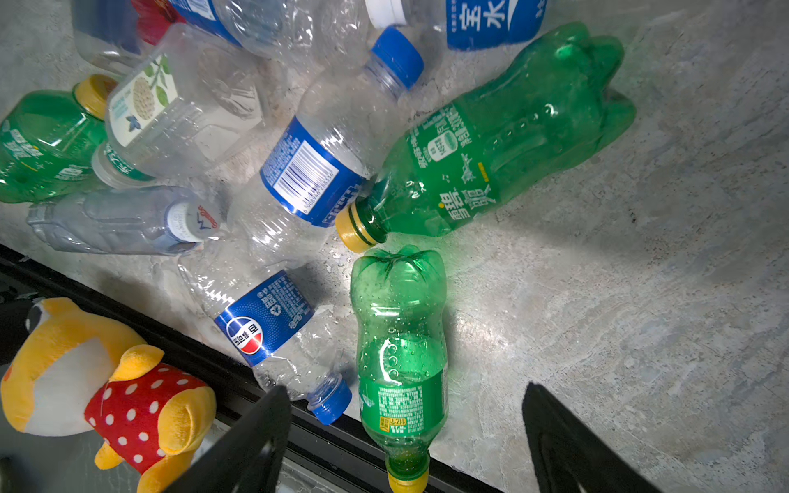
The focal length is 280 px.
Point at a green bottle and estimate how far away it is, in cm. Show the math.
Position in the image: (401, 341)
Opposite edges: (358, 369), (446, 368)
Apparent size = √((446 − 358)² + (369 − 368)²) = 88 px
True size ≈ 5.5 cm
Depth = focal length × true size ÷ apparent size = 280 × 5.5 ÷ 88 = 17.5 cm
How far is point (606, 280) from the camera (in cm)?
17.7
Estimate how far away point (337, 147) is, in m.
0.155
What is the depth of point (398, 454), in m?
0.171
